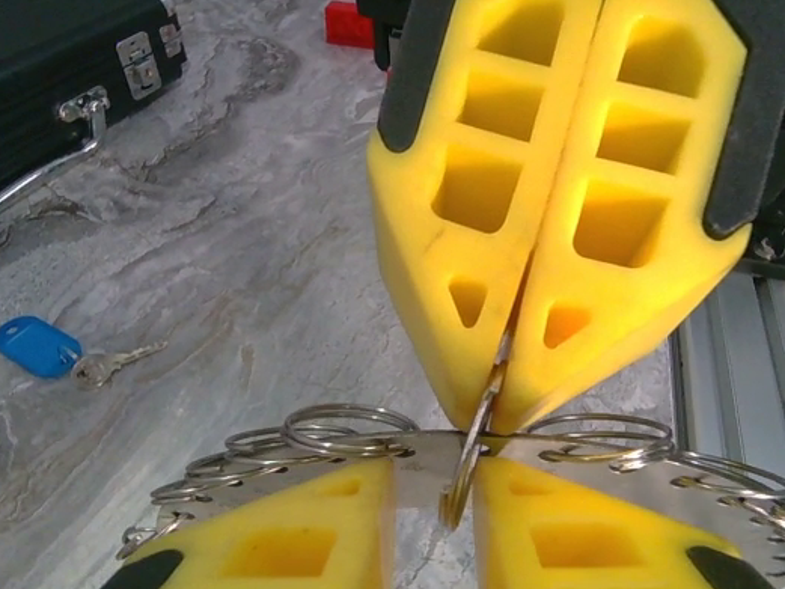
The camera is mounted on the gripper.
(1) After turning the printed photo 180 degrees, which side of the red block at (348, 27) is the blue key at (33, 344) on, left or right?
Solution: Right.
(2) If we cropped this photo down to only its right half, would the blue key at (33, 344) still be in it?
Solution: No.
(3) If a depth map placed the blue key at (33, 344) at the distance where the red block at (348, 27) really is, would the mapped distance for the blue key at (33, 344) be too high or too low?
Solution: Too high.
